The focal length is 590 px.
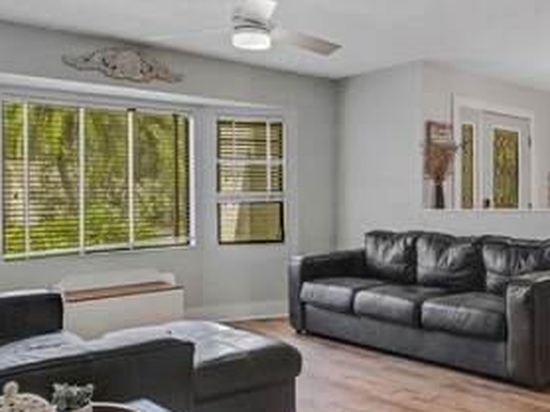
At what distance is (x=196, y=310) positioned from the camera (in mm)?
5766

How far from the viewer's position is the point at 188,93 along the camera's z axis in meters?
5.36

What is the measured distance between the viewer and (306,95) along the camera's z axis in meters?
6.07

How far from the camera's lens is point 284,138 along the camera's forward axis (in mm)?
6033

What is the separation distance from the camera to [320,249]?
619 centimetres

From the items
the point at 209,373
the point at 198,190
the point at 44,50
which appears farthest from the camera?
the point at 198,190

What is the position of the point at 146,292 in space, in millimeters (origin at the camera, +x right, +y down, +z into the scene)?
(-992, 705, 5103)

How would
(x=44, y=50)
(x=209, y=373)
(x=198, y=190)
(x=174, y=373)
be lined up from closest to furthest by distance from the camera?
1. (x=174, y=373)
2. (x=209, y=373)
3. (x=44, y=50)
4. (x=198, y=190)

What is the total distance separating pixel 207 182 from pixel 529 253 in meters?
3.13

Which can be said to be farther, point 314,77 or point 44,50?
point 314,77

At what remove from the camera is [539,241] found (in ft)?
13.3

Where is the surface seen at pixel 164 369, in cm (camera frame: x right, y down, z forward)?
(-37, 58, 222)

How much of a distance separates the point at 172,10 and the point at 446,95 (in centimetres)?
276

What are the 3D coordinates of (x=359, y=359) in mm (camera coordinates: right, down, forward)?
(628, 1108, 4204)

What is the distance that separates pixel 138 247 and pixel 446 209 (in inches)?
109

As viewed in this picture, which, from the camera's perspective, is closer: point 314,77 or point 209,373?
point 209,373

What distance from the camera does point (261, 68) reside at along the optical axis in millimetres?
5744

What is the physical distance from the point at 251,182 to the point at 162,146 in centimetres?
89

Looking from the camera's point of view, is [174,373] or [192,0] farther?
[192,0]

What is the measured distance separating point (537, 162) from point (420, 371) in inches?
152

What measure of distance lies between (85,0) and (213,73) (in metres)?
1.62

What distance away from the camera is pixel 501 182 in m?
6.29

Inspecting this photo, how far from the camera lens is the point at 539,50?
4796 millimetres
